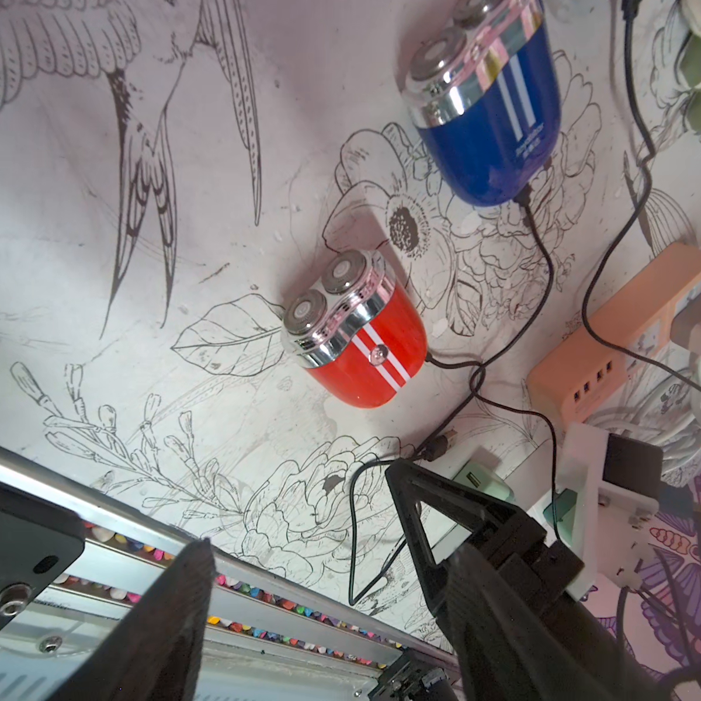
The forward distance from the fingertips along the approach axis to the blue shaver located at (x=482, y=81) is 9.9 cm.
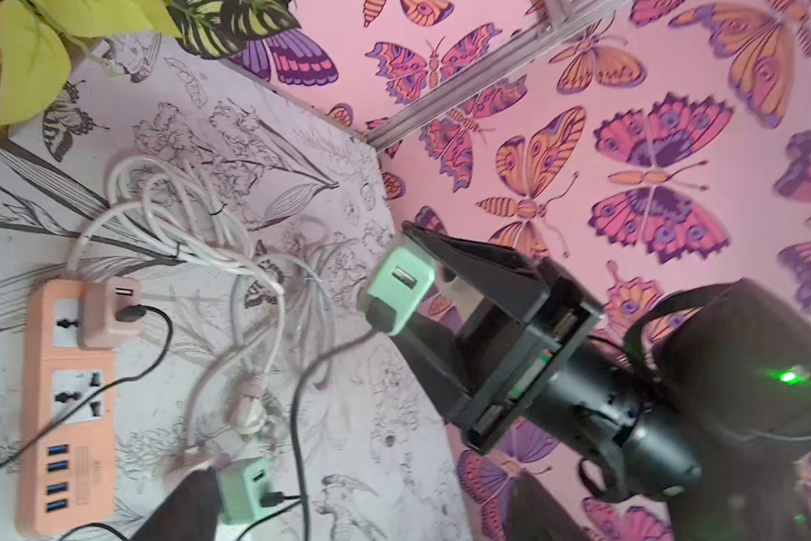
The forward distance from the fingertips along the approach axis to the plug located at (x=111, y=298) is 20.0 cm.
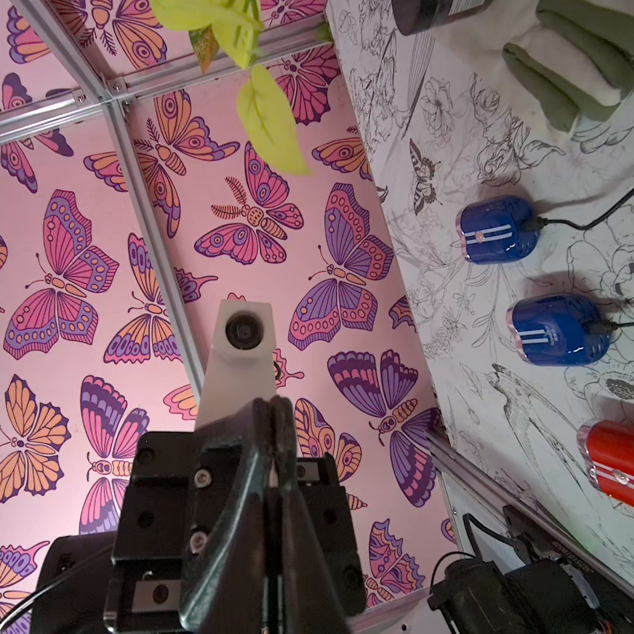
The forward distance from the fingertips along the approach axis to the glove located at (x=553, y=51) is 21.6 cm.
